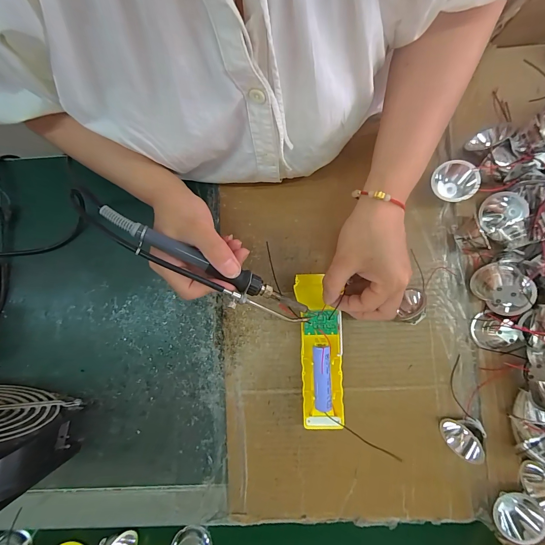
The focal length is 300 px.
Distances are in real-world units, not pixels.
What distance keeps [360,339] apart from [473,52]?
275 millimetres

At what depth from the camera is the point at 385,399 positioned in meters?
0.324

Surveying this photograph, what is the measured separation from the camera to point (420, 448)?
316 mm

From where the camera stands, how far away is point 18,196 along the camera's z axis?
1.215ft

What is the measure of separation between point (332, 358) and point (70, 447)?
0.288 m

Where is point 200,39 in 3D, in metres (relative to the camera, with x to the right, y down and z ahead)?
(-0.047, -0.153, 0.198)

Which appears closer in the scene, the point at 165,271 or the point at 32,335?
the point at 165,271

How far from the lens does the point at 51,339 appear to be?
0.343m

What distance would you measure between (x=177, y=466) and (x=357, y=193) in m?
0.336

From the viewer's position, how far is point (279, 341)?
337mm

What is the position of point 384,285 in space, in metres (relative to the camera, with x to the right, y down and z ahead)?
(0.097, 0.011, 0.262)

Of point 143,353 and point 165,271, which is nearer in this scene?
point 165,271

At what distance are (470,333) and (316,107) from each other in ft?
0.908

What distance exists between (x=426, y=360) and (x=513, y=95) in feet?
0.972

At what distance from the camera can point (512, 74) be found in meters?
0.317

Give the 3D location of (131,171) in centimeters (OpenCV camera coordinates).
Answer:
(-14.0, -10.0, 29.7)

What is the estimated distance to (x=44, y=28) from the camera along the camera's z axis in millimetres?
173

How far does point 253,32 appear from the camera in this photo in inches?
7.60

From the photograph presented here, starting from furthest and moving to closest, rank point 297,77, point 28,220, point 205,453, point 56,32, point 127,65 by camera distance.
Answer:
1. point 28,220
2. point 205,453
3. point 297,77
4. point 127,65
5. point 56,32

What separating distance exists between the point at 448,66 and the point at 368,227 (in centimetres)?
14.3

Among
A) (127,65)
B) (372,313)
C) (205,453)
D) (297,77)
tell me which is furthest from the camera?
(205,453)

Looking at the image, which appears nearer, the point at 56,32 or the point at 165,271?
the point at 56,32

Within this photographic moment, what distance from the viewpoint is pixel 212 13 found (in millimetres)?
184
